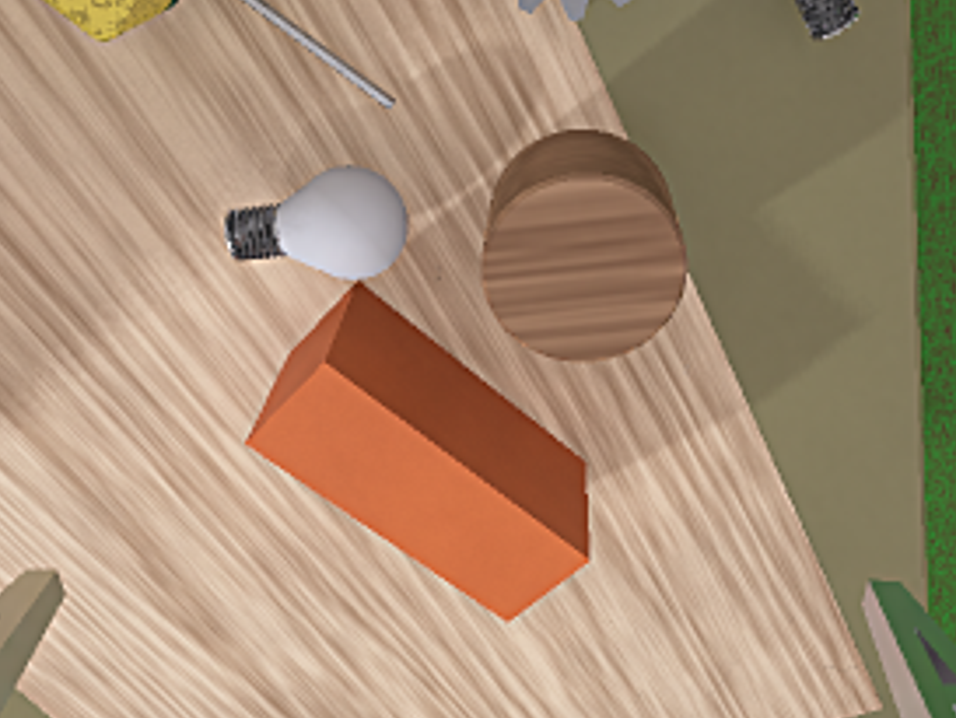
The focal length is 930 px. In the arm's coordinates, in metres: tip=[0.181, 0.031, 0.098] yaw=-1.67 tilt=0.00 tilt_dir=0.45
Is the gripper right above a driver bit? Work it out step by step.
Driver bit: at (299, 36)
Going straight down, the gripper lands at: (504, 226)
Offset right in the image ≈ -0.051 m
Offset up in the image ≈ 0.034 m
Image right, in the arm's axes = (cos(yaw), sin(yaw)) = (cos(-1.67), sin(-1.67)) = (-0.099, -0.995)
Image up, in the arm's axes = (-sin(yaw), cos(yaw)) = (0.995, -0.099)
Move = offset right × image right + offset up × image up = -0.051 × (-0.099, -0.995) + 0.034 × (0.995, -0.099) = (0.039, 0.047) m
Goal = tip + move = (0.181, 0.031) + (0.039, 0.047) = (0.220, 0.078) m
Length of the move = √(0.039² + 0.047²) = 0.061 m
Lined up (within 0.02 m)? 0.061 ≥ 0.02, so no
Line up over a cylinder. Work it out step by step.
Cylinder: at (583, 246)
Going straight down, the gripper lands at: (504, 226)
Offset right in the image ≈ 0.019 m
Offset up in the image ≈ -0.005 m
Image right, in the arm's axes = (cos(yaw), sin(yaw)) = (cos(-1.67), sin(-1.67)) = (-0.099, -0.995)
Image up, in the arm's axes = (-sin(yaw), cos(yaw)) = (0.995, -0.099)
Move = offset right × image right + offset up × image up = 0.019 × (-0.099, -0.995) + (-0.005) × (0.995, -0.099) = (-0.007, -0.018) m
Goal = tip + move = (0.181, 0.031) + (-0.007, -0.018) = (0.174, 0.013) m
Length of the move = √((-0.007)² + (-0.018)²) = 0.019 m
Lined up before the move (within 0.02 m)? 0.019 < 0.02, so yes
